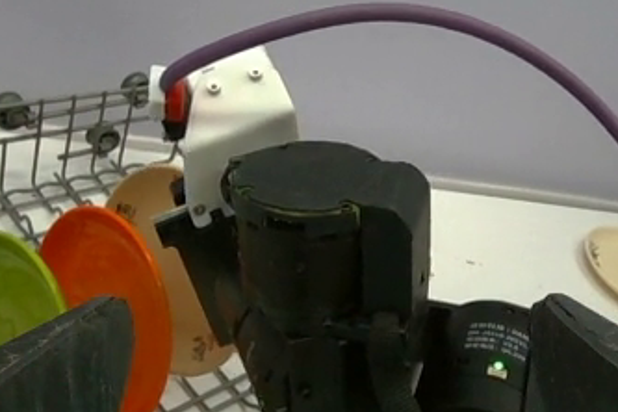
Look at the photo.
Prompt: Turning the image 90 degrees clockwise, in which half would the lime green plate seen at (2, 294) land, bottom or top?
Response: top

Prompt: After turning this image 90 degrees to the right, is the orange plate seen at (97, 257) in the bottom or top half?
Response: top

